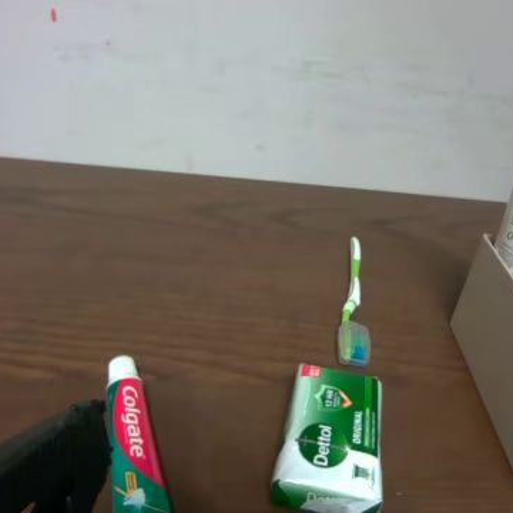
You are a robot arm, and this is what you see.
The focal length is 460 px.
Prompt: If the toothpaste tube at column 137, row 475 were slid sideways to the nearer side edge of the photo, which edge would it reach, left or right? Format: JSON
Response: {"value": "left"}

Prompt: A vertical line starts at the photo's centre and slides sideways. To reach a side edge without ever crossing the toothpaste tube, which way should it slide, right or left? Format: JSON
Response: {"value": "right"}

